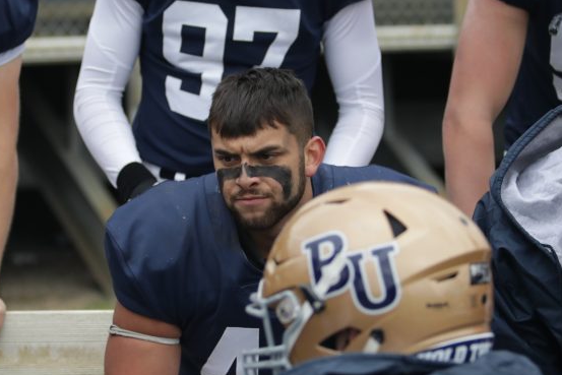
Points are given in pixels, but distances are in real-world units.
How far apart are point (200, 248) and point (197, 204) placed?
147mm

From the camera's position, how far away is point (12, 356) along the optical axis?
7.55 meters

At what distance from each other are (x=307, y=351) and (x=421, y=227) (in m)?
0.24

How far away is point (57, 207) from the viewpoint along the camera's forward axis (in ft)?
56.6

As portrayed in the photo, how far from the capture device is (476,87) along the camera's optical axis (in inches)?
322

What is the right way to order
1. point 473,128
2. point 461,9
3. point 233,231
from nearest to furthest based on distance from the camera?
point 233,231 < point 473,128 < point 461,9

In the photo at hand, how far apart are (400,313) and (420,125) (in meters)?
14.2

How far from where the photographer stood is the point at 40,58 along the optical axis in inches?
625

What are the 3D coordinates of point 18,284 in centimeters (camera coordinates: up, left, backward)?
(-49, 133, -1666)

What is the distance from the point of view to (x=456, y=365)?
4352mm

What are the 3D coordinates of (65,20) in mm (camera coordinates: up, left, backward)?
(830, 1073, -16329)

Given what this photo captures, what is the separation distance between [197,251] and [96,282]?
33.1 feet

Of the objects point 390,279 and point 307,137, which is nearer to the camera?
point 390,279

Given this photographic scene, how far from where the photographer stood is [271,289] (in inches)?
182

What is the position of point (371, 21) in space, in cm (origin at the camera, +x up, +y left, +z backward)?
(44, -24, -877)

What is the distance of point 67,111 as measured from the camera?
17626 millimetres

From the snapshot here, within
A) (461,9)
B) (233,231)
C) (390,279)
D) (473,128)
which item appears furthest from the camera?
(461,9)

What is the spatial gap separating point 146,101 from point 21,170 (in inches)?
354

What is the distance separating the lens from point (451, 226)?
4.63 meters

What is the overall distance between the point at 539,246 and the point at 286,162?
0.55m

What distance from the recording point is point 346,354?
4.37 meters

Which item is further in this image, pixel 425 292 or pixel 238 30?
pixel 238 30

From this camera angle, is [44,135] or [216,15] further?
[44,135]
